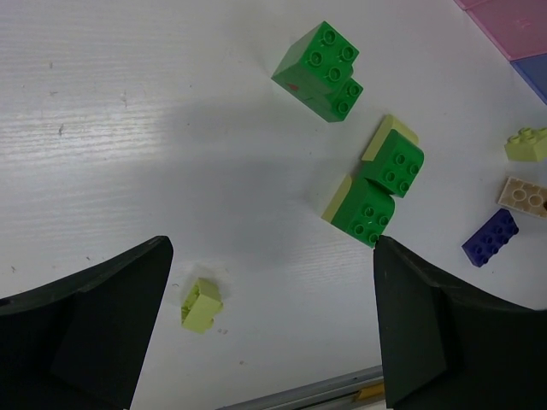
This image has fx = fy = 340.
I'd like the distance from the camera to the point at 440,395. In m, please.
0.074
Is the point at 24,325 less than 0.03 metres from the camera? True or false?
False
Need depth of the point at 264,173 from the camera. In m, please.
0.289
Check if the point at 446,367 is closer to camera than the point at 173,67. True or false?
True
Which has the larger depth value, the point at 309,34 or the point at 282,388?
point at 282,388
